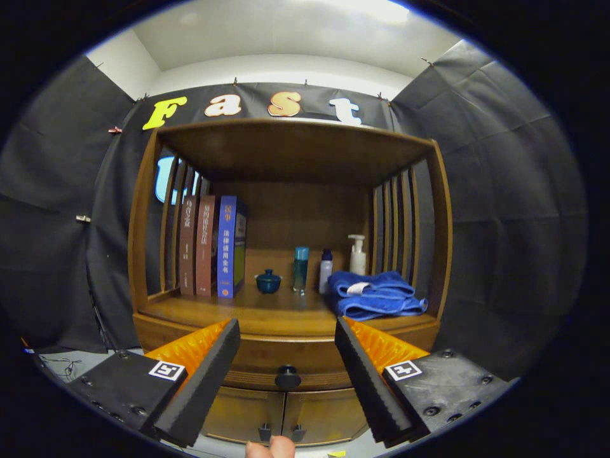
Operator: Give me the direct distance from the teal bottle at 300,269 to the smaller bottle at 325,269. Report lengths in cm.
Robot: Straight-line distance, the teal bottle at 300,269 to the smaller bottle at 325,269: 6.4 cm.
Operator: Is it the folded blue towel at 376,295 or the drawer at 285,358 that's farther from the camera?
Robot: Between the folded blue towel at 376,295 and the drawer at 285,358, the greater distance from the camera belongs to the folded blue towel.
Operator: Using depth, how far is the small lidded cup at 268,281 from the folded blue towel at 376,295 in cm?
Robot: A string stretched from the small lidded cup at 268,281 to the folded blue towel at 376,295 would measure 26.3 cm.
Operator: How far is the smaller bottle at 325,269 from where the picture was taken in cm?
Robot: Along the camera's viewing axis, the smaller bottle at 325,269 is 52.1 cm out.
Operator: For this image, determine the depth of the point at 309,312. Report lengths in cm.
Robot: The camera sees the point at 309,312 at a depth of 36.7 cm.
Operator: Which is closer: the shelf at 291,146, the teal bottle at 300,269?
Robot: The shelf at 291,146 and the teal bottle at 300,269 differ in depth, and the closer of them is the shelf.
